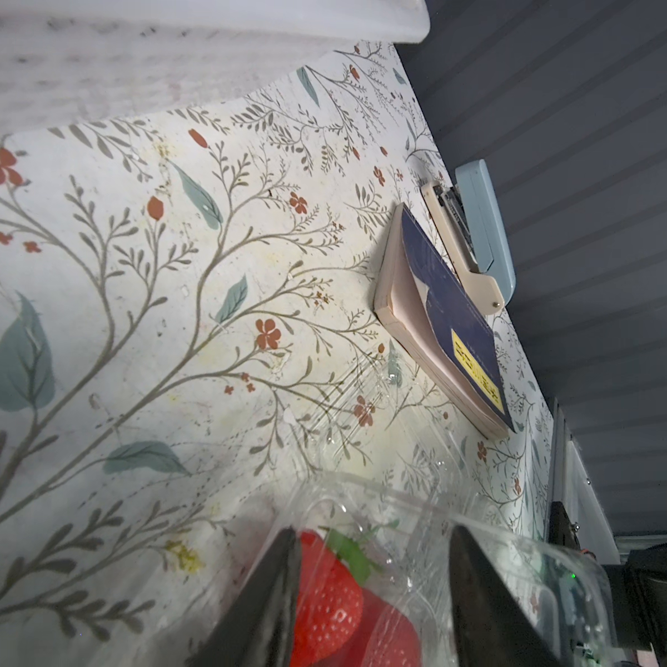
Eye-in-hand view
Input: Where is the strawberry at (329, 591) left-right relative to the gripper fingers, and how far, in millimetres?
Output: 14 left
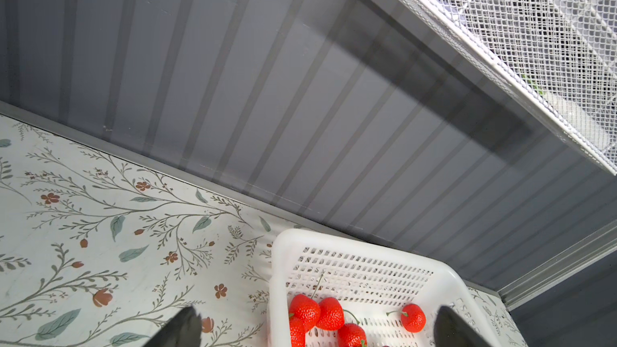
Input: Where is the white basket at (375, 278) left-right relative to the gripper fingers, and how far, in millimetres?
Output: 90 right
